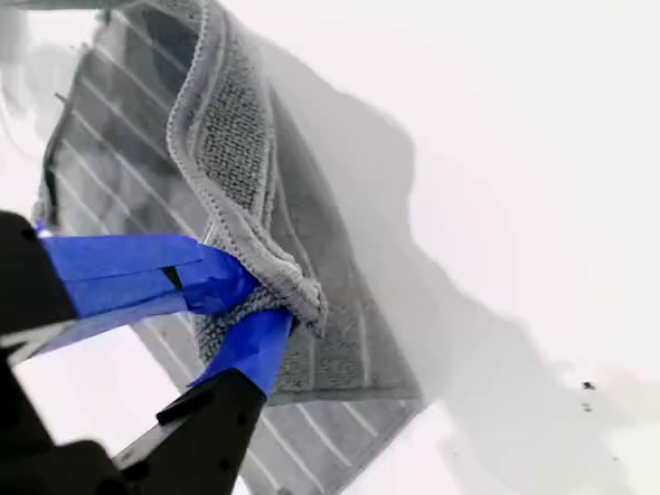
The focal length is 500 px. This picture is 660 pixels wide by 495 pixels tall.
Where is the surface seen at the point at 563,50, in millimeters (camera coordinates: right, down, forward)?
(90, -76, 197)

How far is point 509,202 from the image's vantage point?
0.21 meters

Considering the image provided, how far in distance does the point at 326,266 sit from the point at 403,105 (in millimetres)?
84

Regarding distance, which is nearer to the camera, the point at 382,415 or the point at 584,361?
the point at 584,361

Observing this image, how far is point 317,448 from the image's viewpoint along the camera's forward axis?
10.59 inches

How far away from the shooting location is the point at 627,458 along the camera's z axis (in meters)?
0.20

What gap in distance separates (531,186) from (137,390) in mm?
313

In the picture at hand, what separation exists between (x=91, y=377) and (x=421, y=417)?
11.53 inches

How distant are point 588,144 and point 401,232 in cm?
8.5

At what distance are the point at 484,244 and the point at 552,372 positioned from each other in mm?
59

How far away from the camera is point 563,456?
0.688ft

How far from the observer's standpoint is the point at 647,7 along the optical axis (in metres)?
0.18

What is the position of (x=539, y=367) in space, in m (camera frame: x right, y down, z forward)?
(0.087, 0.050, 0.212)

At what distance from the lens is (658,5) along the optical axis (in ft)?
0.59

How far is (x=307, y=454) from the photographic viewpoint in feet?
0.90

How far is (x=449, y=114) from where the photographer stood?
221 mm

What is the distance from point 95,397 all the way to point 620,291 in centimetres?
38.4

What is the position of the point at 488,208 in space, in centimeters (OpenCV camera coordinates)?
(6.7, -1.7, 21.5)

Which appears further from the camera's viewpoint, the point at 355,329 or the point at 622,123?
the point at 355,329

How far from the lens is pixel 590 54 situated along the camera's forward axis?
19.3 cm

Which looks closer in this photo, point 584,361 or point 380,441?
point 584,361
